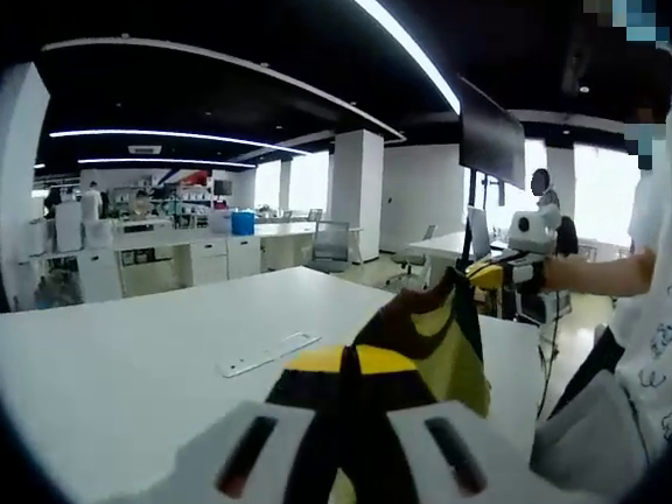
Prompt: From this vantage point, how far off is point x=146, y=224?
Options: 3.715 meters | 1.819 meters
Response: 3.715 meters

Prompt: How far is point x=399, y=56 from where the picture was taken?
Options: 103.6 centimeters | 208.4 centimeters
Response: 208.4 centimeters

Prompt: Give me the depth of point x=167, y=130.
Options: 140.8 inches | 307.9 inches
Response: 140.8 inches

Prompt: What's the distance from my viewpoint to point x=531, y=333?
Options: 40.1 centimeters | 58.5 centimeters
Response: 58.5 centimeters

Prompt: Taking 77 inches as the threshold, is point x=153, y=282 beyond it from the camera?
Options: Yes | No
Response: Yes

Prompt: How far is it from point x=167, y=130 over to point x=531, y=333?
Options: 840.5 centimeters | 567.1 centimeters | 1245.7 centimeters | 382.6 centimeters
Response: 567.1 centimeters

